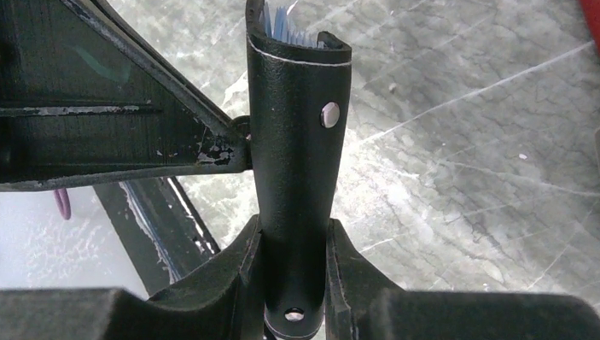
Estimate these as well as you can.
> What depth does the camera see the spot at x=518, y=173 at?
It's 22.6cm away.
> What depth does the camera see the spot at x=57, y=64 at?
It's 11.7cm away.
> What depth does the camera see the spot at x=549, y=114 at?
It's 21.6cm away.
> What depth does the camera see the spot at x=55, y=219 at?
It's 54.3cm away.
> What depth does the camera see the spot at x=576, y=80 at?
It's 20.9cm away.
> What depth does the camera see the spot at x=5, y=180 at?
It's 11.5cm away.
